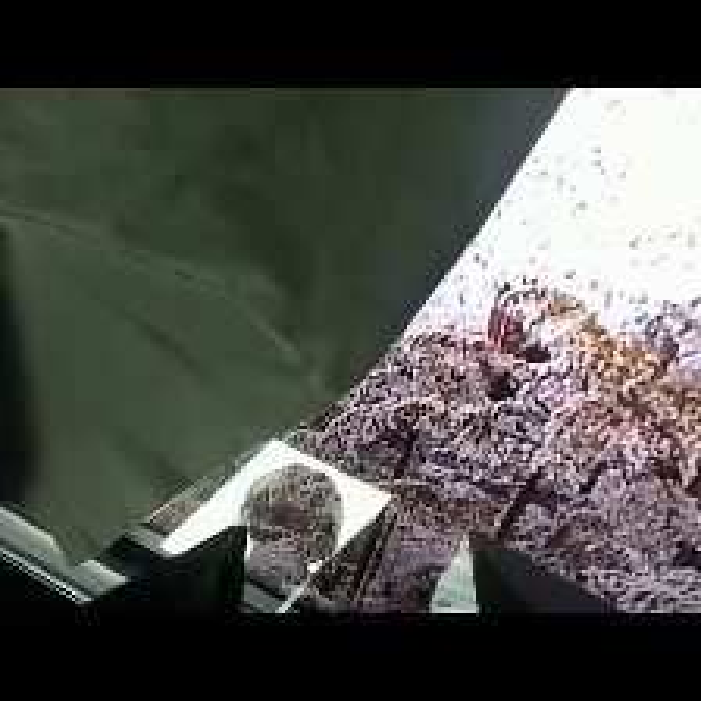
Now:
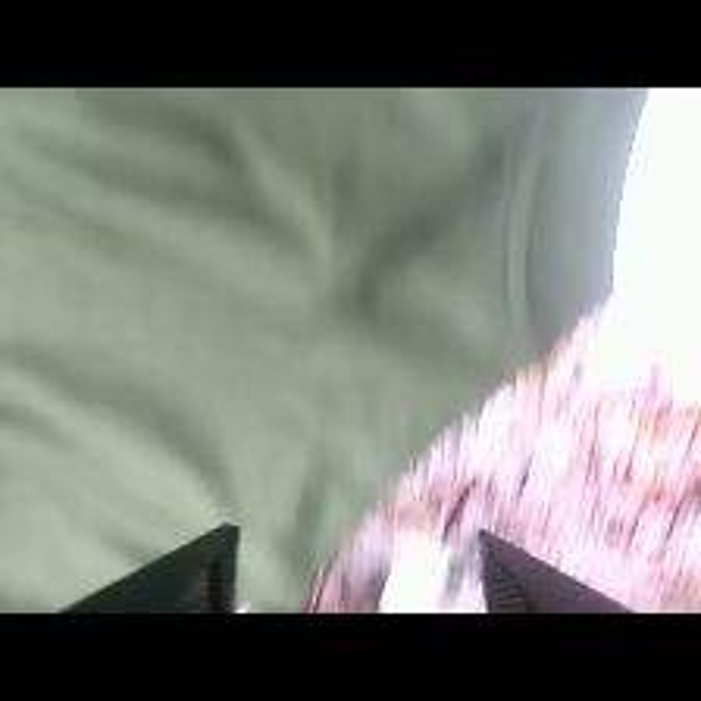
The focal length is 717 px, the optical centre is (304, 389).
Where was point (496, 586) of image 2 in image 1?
on the gripper
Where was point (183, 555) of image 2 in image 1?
on the gripper
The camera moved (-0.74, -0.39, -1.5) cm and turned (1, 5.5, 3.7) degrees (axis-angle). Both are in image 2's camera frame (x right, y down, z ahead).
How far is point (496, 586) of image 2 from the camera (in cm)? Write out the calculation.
In image 1: it moves with the camera, so can't triangulate
Estimated depth ≈ 17.1 cm
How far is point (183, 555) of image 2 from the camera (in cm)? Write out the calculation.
In image 1: it moves with the camera, so can't triangulate
Estimated depth ≈ 16.7 cm
